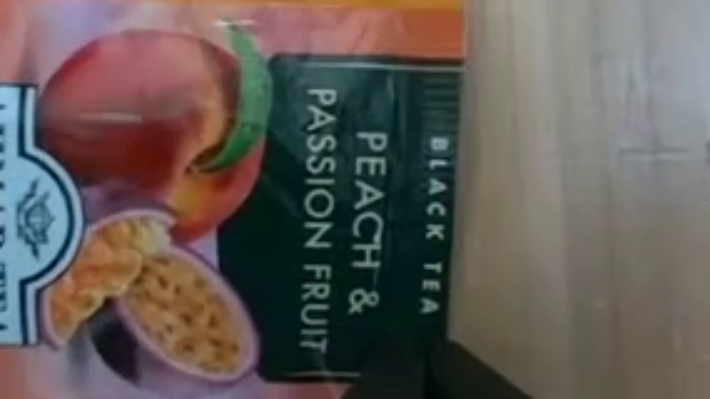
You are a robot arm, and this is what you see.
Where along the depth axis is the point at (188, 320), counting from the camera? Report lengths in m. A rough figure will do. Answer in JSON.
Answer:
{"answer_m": 0.10}
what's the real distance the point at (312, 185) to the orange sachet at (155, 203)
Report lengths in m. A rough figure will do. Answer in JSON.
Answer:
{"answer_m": 0.02}
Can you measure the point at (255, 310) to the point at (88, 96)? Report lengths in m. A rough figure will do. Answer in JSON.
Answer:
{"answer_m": 0.03}
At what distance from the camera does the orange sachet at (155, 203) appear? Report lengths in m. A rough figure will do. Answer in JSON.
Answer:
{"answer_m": 0.10}
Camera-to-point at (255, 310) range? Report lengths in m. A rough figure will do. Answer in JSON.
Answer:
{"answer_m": 0.10}
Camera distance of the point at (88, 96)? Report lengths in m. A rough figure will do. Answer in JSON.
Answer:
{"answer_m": 0.10}
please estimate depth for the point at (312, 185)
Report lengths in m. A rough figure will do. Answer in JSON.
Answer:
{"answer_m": 0.10}
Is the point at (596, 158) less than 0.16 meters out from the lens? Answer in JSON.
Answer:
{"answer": true}
